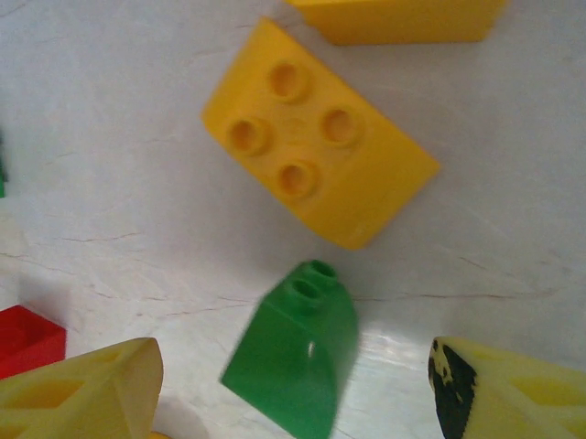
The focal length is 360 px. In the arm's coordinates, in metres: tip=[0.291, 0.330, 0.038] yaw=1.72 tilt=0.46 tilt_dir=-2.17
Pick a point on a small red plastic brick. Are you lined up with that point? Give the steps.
Small red plastic brick: at (31, 340)
Spot straight below the gripper: (294, 356)
Offset right in the picture ≈ -0.121 m
Offset up in the picture ≈ -0.022 m, after correcting for the viewing angle (in raw pixels, the point is above the landing spot)
Picture right, in the arm's axes = (cos(yaw), sin(yaw)) = (cos(1.72), sin(1.72)) = (-0.149, 0.989)
Picture up, in the arm's axes = (-sin(yaw), cos(yaw)) = (-0.989, -0.149)
Move = offset right * picture right + offset up * picture up = -0.121 * (-0.149, 0.989) + (-0.022) * (-0.989, -0.149) = (0.040, -0.116) m
Goal = tip + move = (0.291, 0.330) + (0.040, -0.116) = (0.331, 0.214) m
Length of the move = sqrt(0.040^2 + (-0.116)^2) = 0.123 m
Lined up (within 0.02 m)? 0.123 >= 0.02, so no
